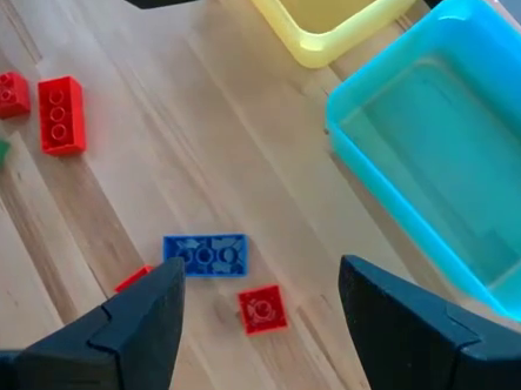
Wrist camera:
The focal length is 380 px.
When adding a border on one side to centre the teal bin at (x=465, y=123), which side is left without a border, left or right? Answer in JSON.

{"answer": "left"}

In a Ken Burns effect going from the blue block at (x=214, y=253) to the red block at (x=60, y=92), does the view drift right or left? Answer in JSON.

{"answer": "left"}

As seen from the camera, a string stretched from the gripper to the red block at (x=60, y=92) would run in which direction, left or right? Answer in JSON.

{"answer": "left"}

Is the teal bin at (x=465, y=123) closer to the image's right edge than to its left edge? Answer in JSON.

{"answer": "yes"}

